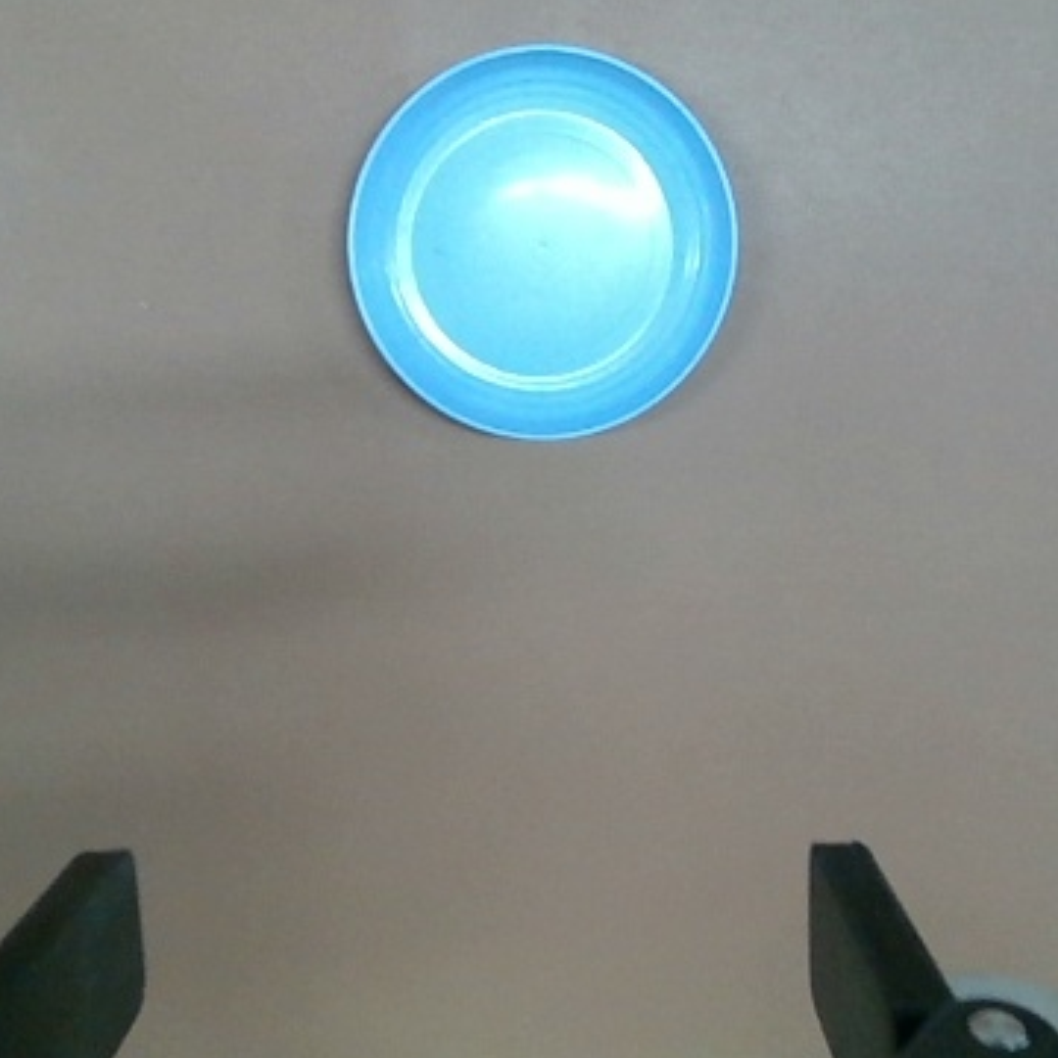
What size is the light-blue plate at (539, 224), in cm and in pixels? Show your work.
True size ≈ 19.6 cm
Opposite edges: (542, 48), (542, 439)
Size in pixels = 439 - 48 = 391 px
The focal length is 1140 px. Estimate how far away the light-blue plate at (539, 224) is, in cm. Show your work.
Distance from the camera = focal length · true size / size in pixels = 1140 · 19.6 / 391 = 57.1 cm
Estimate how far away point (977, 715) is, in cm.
65.4
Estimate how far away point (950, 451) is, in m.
0.62
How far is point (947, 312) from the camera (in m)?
0.61
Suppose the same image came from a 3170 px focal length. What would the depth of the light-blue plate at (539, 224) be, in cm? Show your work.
Distance from the camera = focal length · true size / size in pixels = 3170 · 19.6 / 391 = 158.9 cm
